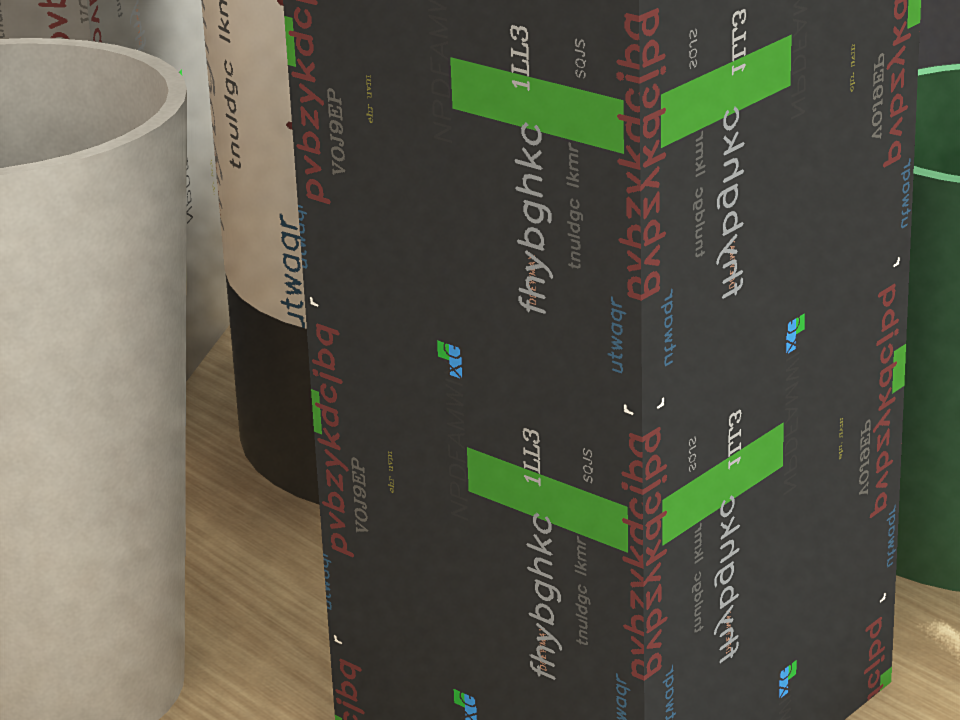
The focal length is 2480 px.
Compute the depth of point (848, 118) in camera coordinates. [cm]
38.0 centimetres
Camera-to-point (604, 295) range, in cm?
35.4 centimetres
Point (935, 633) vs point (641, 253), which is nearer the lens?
point (641, 253)
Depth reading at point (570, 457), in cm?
37.0 centimetres
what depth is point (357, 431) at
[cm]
40.1 centimetres
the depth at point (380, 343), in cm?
39.0 centimetres
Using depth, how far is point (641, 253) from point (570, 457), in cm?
3.9 centimetres
